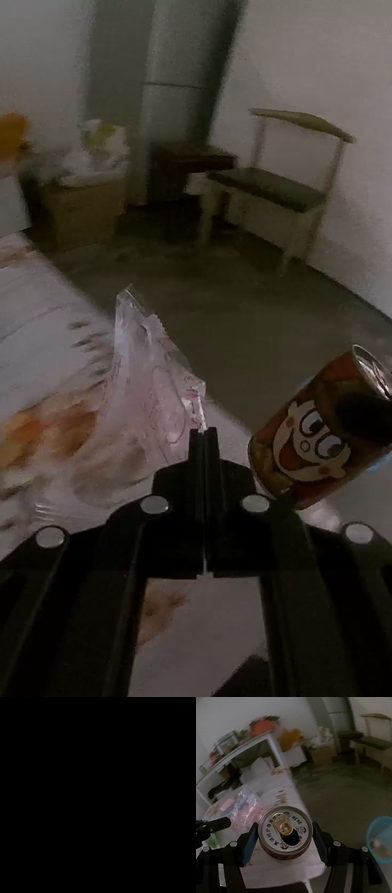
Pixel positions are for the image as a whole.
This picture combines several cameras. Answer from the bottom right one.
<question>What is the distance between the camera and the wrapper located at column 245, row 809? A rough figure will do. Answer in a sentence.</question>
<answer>By my estimate, the wrapper located at column 245, row 809 is 35 cm from the camera.</answer>
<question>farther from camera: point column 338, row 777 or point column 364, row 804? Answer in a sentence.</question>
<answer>Checking point column 338, row 777 against point column 364, row 804, the farther from the camera turns out to be point column 338, row 777.</answer>
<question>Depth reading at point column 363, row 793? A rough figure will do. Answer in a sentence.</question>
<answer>The camera's distance to point column 363, row 793 comes out to 80 cm.</answer>
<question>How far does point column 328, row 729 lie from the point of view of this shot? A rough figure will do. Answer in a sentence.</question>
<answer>Point column 328, row 729 sits 127 cm from the camera.</answer>
